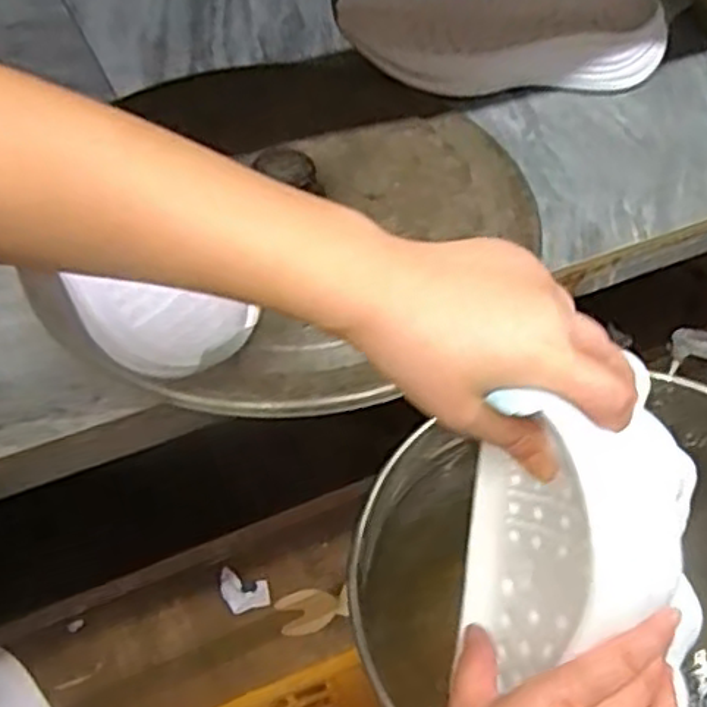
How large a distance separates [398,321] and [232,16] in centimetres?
63.4

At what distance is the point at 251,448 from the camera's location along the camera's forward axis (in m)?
1.673

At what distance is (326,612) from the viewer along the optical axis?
145.5 centimetres

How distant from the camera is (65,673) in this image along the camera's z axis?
1.421 meters

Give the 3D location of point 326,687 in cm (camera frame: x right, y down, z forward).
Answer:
(-3.6, 41.3, 98.3)

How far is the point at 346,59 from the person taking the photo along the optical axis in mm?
861

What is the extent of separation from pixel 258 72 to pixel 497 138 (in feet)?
0.741

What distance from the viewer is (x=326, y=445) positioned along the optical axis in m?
1.672

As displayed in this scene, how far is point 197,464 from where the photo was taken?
5.506 feet

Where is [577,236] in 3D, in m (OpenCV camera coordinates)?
(0.185, -0.092, 0.692)

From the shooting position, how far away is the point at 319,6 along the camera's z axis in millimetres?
916

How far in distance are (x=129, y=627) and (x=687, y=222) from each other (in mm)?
1179

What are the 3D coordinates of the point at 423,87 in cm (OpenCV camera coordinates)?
(6.9, -23.3, 81.7)

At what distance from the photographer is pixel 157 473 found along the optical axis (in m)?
1.673

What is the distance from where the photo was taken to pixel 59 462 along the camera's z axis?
58.2cm
